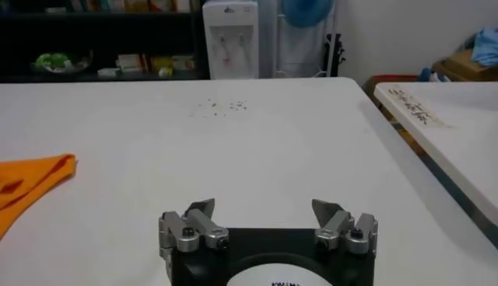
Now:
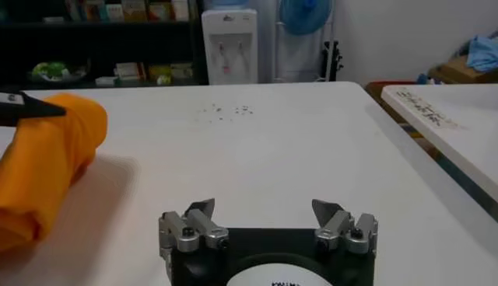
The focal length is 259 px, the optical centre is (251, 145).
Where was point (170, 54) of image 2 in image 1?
[172, 45]
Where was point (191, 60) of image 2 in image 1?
[192, 52]
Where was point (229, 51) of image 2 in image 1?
[230, 44]
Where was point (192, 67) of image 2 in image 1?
[193, 59]
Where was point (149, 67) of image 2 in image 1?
[151, 58]
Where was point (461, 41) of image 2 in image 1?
[465, 34]
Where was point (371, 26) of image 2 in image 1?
[375, 18]
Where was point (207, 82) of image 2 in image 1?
[208, 75]
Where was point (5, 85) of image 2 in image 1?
[8, 77]
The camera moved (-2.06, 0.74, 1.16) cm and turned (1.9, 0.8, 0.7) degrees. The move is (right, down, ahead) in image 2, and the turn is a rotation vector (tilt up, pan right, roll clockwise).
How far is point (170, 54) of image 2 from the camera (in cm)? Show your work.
Match in image 1: (172, 45)
Lens distortion: small
Corrected for the turn = (172, 45) rotated by (-1.9, -0.8, -0.7) degrees = (168, 55)
Shift in x = 168 - 170 = -2 px, too small to triangulate
Depth by eye ≈ 178.5 cm
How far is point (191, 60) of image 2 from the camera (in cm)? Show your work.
Match in image 1: (192, 52)
Lens distortion: small
Corrected for the turn = (192, 52) rotated by (-1.9, -0.8, -0.7) degrees = (188, 62)
Shift in x = 188 - 191 = -3 px, too small to triangulate
Depth by eye ≈ 179.6 cm
